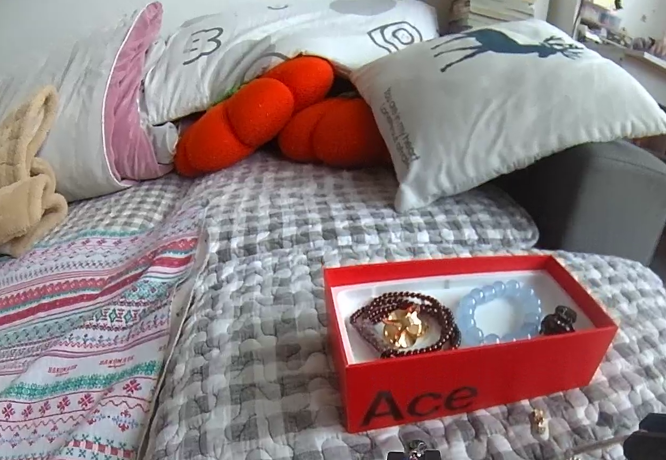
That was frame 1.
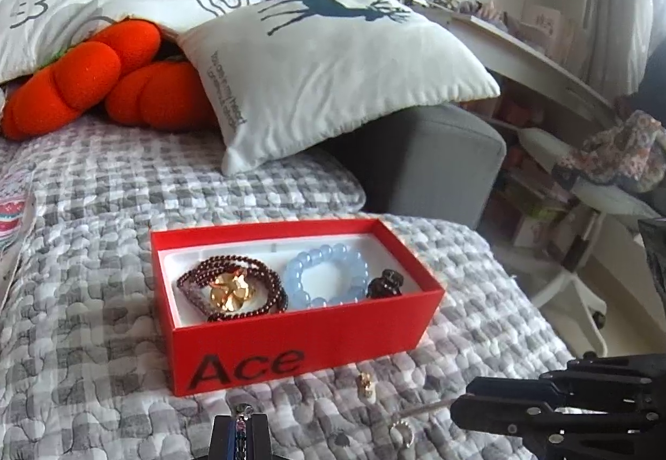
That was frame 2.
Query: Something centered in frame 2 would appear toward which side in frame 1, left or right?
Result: Right
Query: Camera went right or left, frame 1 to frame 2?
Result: Right
